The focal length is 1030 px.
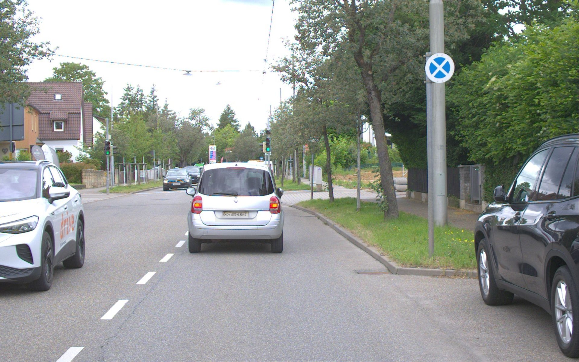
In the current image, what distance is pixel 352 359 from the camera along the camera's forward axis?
8461mm

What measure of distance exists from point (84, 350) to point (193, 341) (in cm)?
95

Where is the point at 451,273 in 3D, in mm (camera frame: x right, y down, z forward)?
(2193, 1284, 13837)

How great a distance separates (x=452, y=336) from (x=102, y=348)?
3.13m

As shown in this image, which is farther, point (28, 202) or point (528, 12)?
point (528, 12)

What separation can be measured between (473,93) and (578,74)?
271 inches

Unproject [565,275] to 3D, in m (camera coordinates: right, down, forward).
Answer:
(2.23, 0.78, 8.27)

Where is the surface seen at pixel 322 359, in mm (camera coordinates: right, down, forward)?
(290, 1480, 8473)

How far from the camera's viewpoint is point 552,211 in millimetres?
8947

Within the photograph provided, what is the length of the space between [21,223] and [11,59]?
17.0m

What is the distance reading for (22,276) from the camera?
12546 mm

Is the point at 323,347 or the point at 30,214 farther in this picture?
the point at 30,214

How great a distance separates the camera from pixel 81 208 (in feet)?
48.1

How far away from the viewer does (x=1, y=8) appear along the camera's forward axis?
99.0ft

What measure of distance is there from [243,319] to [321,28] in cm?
1389

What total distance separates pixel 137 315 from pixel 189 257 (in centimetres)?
669

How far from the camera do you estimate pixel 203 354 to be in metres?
8.60

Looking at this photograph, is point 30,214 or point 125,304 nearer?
point 125,304

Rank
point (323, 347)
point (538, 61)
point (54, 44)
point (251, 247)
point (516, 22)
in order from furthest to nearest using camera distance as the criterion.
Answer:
point (54, 44)
point (516, 22)
point (538, 61)
point (251, 247)
point (323, 347)

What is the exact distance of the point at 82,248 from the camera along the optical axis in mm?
14538

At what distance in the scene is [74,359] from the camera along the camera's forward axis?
843cm

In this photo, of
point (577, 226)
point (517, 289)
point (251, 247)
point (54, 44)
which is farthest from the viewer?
point (54, 44)

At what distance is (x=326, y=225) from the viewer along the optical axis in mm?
26852
